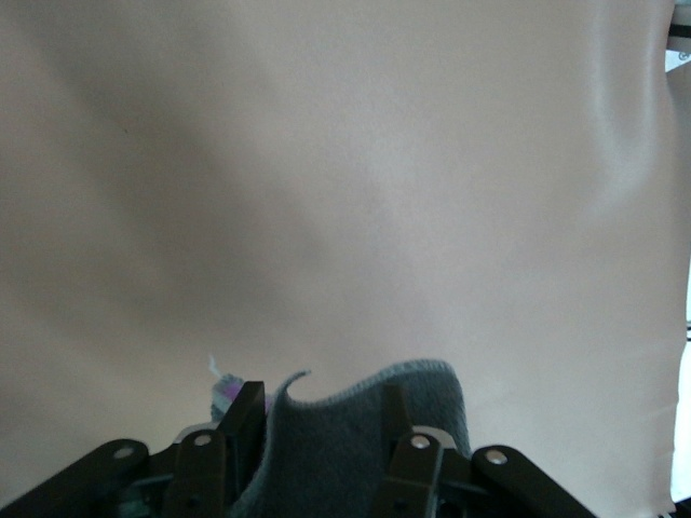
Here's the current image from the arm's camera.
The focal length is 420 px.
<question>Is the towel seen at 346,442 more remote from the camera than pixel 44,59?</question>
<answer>No.</answer>
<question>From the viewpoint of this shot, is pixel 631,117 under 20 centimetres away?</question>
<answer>No.</answer>
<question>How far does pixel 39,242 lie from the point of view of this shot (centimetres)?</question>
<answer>37.1 centimetres.</answer>
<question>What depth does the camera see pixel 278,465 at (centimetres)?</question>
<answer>14.4 centimetres.</answer>
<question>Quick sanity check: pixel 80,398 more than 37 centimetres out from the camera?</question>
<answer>Yes.</answer>
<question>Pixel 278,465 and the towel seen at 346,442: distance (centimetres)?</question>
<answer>2.5 centimetres.</answer>
